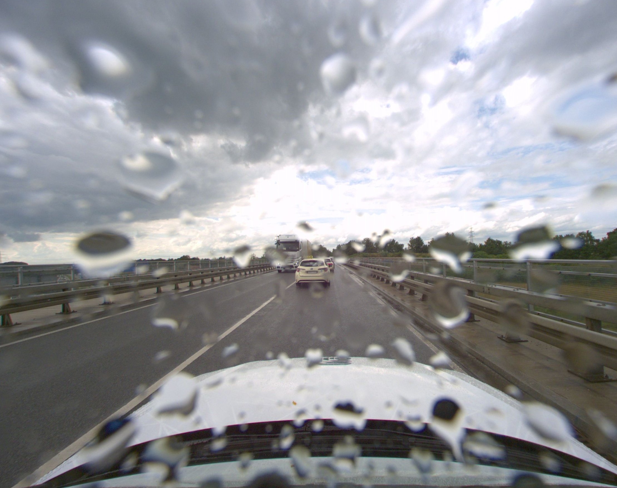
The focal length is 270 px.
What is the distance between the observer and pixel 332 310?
7.41m

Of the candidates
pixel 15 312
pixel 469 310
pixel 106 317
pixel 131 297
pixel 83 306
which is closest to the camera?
pixel 469 310

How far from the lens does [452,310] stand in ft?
21.0

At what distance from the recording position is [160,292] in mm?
11671

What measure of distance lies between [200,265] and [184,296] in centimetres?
1192

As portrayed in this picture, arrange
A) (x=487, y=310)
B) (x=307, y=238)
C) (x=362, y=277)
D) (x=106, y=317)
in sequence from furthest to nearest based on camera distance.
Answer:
1. (x=307, y=238)
2. (x=362, y=277)
3. (x=106, y=317)
4. (x=487, y=310)

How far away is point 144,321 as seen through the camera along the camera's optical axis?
6886 mm

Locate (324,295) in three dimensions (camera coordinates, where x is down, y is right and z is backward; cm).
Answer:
(198, 64, -1035)

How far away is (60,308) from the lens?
8.54m

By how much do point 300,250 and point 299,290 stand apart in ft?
53.1

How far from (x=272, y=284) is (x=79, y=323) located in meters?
9.50

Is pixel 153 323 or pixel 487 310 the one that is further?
pixel 153 323

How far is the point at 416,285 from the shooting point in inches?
318

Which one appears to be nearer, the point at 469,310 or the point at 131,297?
the point at 469,310

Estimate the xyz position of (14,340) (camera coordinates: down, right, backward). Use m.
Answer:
(1.88, -5.73, -5.60)

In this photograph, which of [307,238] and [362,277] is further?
[307,238]

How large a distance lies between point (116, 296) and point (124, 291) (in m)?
2.13

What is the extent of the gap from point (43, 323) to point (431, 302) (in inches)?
382

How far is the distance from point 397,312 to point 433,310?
89 cm

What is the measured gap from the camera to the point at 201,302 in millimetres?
9391

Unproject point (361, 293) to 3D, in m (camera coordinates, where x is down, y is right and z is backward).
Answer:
(1.95, 2.17, -10.64)

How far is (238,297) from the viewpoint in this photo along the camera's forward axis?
1041 cm

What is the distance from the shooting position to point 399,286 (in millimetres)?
10799
